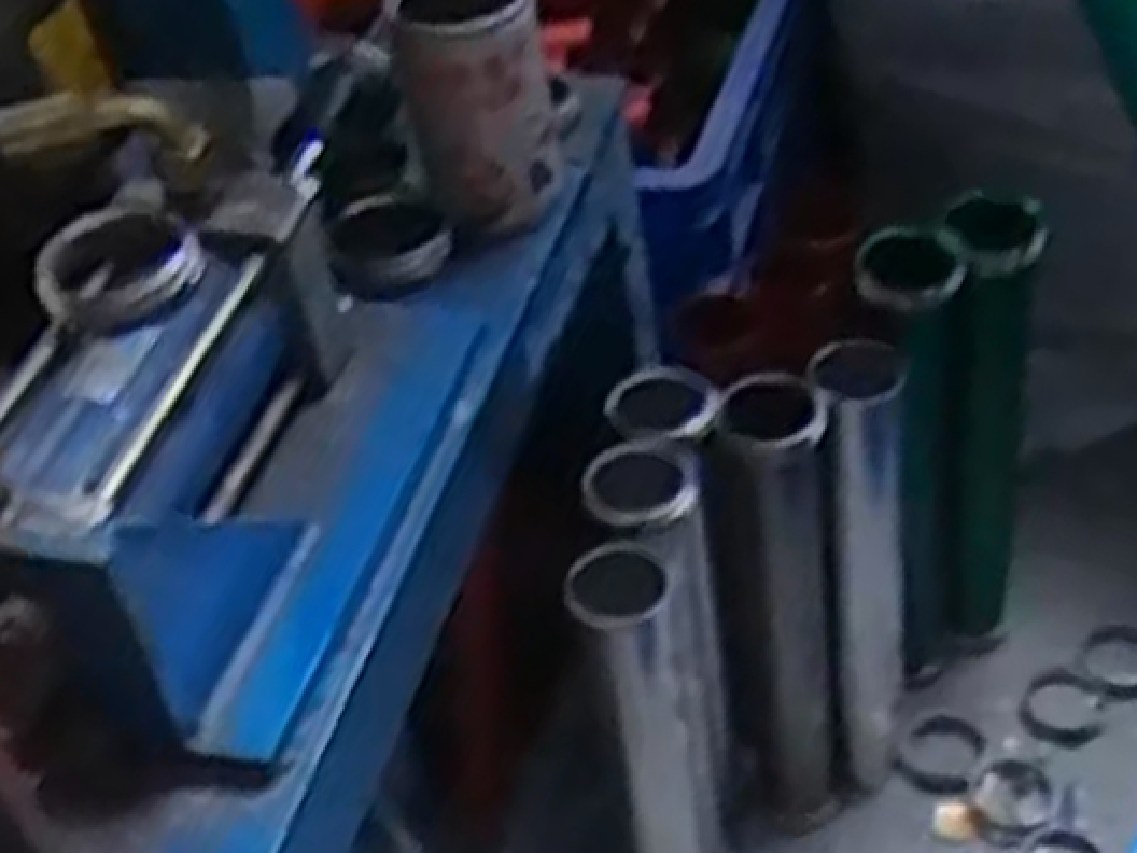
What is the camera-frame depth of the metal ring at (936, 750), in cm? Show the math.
Edges: (896, 755), (986, 755)
Physical size across the line of sight ≈ 6.1 cm
Apparent size = 986 - 896 = 90 px
Focal length ≈ 1730 px
Depth = focal length * physical size / apparent size = 1730 * 6.1 / 90 = 117.3 cm
